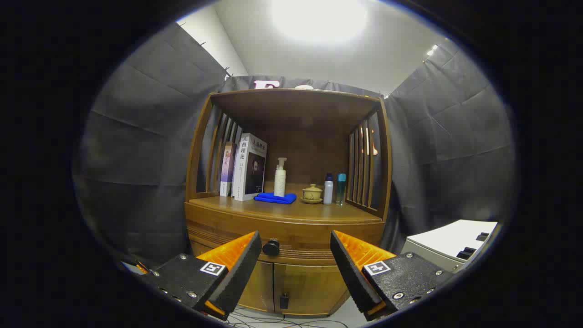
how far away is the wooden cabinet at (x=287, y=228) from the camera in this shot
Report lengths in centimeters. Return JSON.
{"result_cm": 31.9}
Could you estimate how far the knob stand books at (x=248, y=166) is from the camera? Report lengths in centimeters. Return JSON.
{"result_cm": 51.5}
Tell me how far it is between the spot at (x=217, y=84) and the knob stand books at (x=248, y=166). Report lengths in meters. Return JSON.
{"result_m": 1.279}
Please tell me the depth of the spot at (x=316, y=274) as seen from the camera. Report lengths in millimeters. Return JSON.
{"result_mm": 307}
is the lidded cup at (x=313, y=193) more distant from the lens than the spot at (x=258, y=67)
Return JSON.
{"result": false}
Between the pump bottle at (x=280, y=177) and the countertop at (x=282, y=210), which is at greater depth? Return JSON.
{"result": "pump bottle"}
